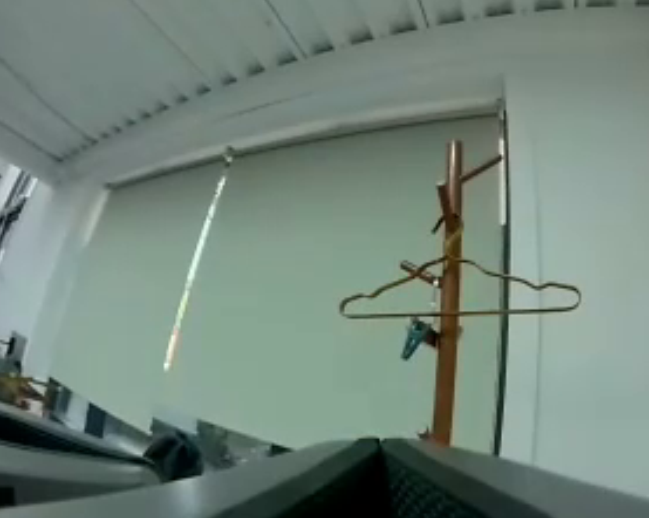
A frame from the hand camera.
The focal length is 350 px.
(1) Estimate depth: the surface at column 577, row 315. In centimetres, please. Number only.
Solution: 89.5
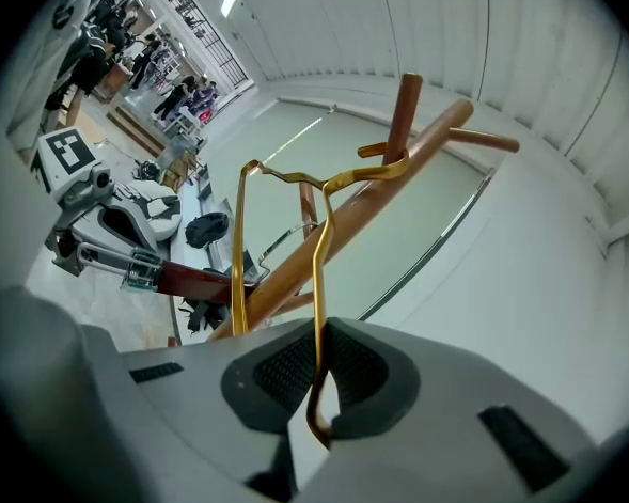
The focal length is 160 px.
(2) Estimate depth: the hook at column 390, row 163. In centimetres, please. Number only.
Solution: 12.5
